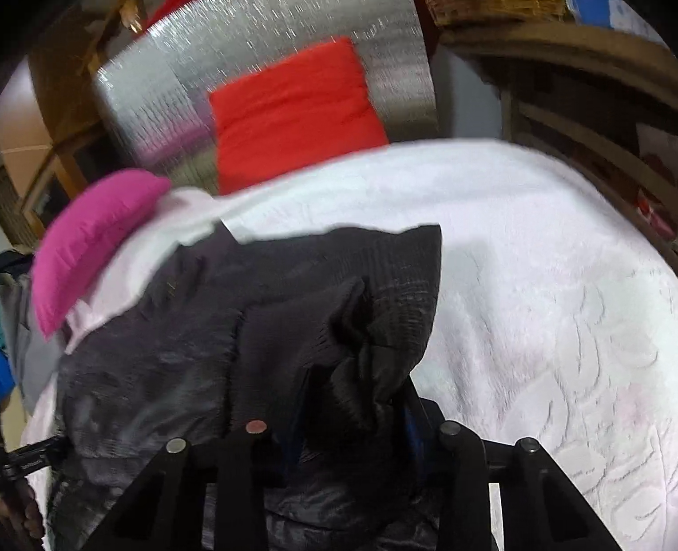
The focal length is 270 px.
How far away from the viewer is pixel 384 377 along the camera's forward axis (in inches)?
4.35

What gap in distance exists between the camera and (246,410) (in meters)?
0.134

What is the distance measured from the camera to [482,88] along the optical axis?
1.966ft

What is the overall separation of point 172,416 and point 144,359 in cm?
9.4

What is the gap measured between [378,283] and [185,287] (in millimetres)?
219

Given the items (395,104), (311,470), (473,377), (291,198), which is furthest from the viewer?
(395,104)

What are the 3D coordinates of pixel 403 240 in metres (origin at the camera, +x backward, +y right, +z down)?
(-0.194, 0.047, -0.026)

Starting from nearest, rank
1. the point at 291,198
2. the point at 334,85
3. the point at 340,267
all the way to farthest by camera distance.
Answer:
the point at 340,267
the point at 291,198
the point at 334,85

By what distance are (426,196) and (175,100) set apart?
2.645ft

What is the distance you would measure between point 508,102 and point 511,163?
0.500 m

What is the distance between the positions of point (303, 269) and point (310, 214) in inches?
5.56

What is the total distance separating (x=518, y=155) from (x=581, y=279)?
0.286m

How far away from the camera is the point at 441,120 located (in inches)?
27.38

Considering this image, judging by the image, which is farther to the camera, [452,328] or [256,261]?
[256,261]

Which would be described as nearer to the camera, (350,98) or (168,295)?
(168,295)

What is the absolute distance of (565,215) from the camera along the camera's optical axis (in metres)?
0.219

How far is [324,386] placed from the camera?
0.111 meters

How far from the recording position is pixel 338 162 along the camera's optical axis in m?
0.461

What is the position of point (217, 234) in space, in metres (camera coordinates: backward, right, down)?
(-0.341, -0.164, -0.059)

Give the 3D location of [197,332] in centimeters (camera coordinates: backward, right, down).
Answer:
(-20.4, -12.0, 4.5)

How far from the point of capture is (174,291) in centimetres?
27.5

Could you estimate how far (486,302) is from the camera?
0.592 feet
